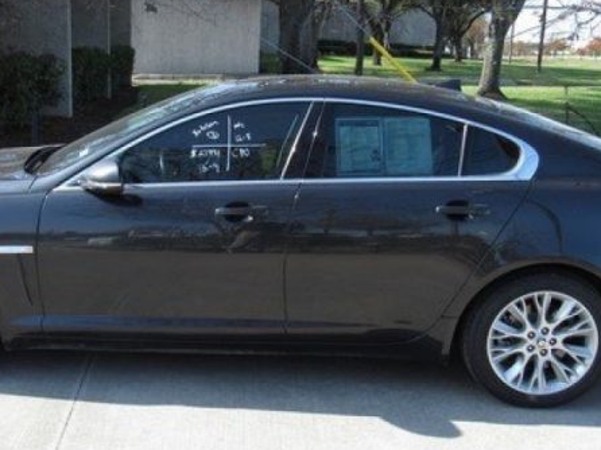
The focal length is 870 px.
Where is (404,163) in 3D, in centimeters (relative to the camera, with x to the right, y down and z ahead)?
(52, -31, 440)

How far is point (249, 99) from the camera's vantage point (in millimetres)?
4449

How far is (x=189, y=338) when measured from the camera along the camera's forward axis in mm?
4360

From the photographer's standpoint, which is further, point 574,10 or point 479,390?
point 574,10

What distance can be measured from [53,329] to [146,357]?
26.4 inches

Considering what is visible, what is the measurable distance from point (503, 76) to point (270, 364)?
109 feet

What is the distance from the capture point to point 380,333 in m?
4.39

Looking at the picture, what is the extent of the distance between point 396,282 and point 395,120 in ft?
2.70

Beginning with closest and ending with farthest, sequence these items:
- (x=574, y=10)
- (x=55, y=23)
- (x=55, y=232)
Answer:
(x=55, y=232) < (x=574, y=10) < (x=55, y=23)

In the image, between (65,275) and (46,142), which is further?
(46,142)

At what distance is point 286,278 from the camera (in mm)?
4285

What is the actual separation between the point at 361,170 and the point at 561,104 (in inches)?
738

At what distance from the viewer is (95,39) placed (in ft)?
61.6

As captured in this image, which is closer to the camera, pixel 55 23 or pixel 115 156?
pixel 115 156

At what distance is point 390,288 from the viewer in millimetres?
4312

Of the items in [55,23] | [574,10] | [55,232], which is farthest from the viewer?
[55,23]

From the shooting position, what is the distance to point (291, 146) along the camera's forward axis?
14.4 feet

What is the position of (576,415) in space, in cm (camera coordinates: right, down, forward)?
(136, 94, 439)

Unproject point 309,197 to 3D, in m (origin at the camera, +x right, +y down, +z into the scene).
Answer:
(0.04, -0.14, 4.29)

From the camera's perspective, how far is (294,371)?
476 centimetres

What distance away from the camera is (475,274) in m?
4.30

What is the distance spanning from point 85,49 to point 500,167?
45.3 feet

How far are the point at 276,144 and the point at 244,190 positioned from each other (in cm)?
30
